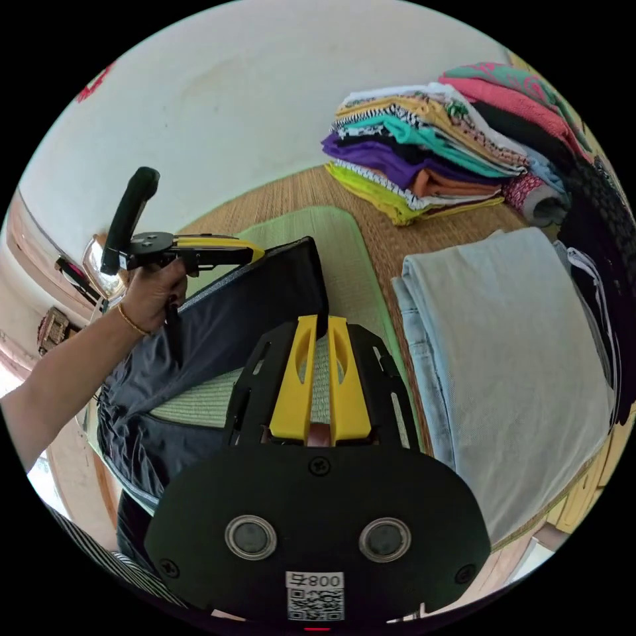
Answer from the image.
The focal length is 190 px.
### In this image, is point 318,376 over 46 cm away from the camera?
no

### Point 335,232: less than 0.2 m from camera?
no

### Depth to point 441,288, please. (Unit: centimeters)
approx. 18.1 cm

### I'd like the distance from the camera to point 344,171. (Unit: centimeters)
approx. 38.0 cm

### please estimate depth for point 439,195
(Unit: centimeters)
approx. 24.0 cm

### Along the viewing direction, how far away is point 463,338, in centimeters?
approx. 16.2 cm

